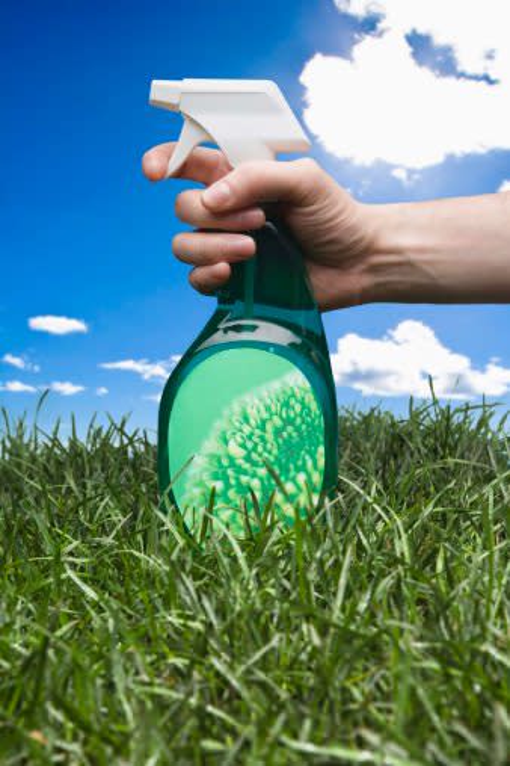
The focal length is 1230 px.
<question>Need the green spray bottle at x=249, y=348's length. Roughly is fine. Spell it out.</question>
<answer>Ten inches</answer>
<question>what depth is the label on bottle at x=246, y=440 at
Roughly is fine. Spell it out.</question>
<answer>Twenty-eight inches</answer>
<question>Hey, how wide's the label on bottle at x=246, y=440? Roughly is fine. Spell it out.</question>
<answer>Four inches</answer>
